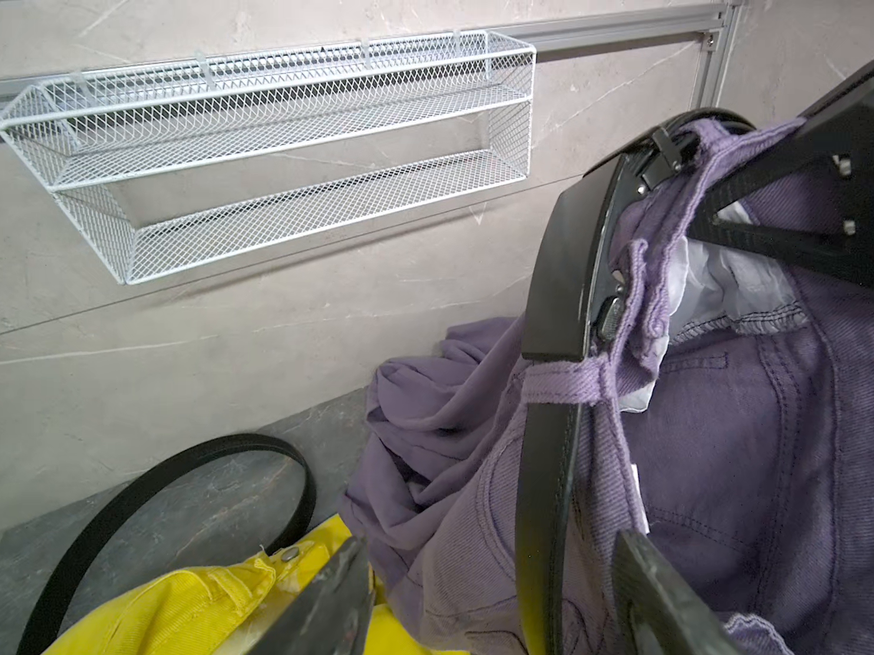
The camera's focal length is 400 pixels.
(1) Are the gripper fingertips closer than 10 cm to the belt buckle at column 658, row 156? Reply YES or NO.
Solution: NO
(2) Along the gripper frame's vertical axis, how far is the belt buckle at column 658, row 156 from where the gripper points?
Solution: up by 7.9 cm
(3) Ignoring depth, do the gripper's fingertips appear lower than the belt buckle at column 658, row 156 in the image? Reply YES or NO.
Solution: YES
